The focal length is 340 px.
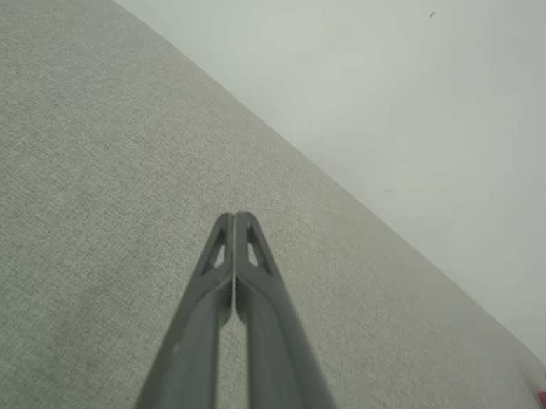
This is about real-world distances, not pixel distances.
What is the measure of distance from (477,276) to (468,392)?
48.7 cm

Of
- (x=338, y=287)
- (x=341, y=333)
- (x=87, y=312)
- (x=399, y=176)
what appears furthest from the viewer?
(x=399, y=176)

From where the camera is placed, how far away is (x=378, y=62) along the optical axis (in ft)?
1.824

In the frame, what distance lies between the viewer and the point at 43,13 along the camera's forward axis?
271mm

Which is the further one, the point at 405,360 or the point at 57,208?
the point at 405,360

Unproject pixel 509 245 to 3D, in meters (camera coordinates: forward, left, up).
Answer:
(0.706, -0.456, -0.080)

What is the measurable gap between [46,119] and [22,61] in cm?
5.9

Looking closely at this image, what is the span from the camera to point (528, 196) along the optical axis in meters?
0.652

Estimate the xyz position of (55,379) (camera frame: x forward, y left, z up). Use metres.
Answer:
(0.128, 0.090, -0.074)

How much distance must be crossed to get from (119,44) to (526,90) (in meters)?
0.589

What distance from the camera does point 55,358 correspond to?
0.132 m

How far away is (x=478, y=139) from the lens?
0.607 m

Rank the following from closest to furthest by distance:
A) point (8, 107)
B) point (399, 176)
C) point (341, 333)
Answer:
point (8, 107) < point (341, 333) < point (399, 176)

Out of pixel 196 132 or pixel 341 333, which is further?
pixel 196 132

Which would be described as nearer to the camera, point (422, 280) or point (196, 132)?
point (196, 132)

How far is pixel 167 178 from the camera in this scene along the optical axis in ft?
0.761

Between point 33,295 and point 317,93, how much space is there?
530 millimetres

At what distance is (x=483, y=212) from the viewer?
67.5 centimetres

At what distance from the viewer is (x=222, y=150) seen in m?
0.303

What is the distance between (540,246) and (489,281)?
0.115 m

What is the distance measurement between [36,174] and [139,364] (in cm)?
11.6

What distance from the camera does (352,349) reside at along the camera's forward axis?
0.826ft

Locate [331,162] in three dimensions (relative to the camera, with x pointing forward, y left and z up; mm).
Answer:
(645, -106, 76)
